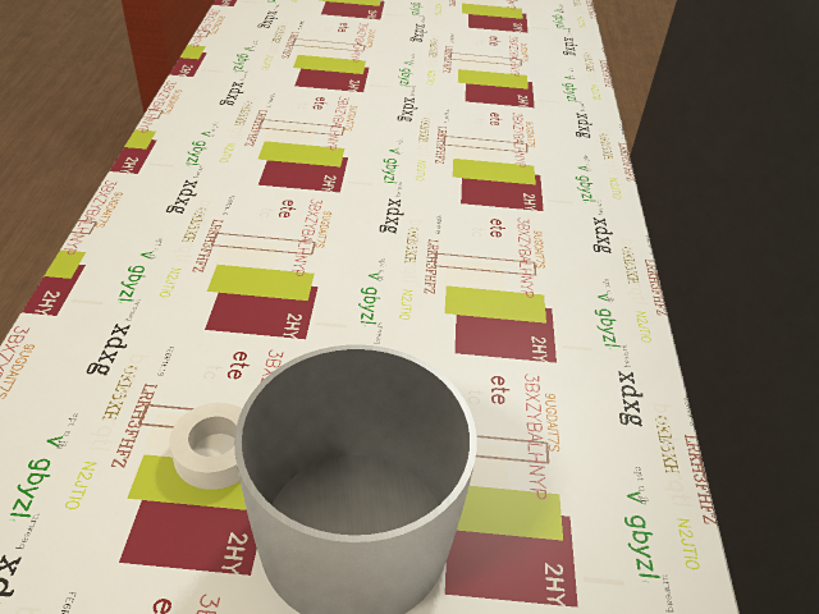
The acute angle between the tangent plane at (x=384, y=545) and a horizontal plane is 90°.
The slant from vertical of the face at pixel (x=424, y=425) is 3°.
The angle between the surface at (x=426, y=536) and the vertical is 1°.
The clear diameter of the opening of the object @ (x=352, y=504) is 12 cm.
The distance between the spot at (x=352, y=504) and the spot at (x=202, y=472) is 10 cm.
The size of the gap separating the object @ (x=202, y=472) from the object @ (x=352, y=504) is 2 cm.
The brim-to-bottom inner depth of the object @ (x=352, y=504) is 10 cm.
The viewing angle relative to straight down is 46°.
